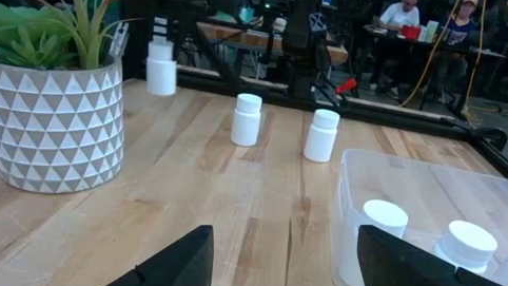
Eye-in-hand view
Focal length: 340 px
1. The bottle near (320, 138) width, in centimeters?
About 4 centimeters, judging by the image.
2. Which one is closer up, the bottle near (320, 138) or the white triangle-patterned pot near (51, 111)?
The white triangle-patterned pot, it seems.
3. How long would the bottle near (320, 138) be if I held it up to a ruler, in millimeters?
My estimate is 76 millimeters.
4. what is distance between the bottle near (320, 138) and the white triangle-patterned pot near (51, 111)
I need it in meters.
Roughly 0.34 meters in a straight line.
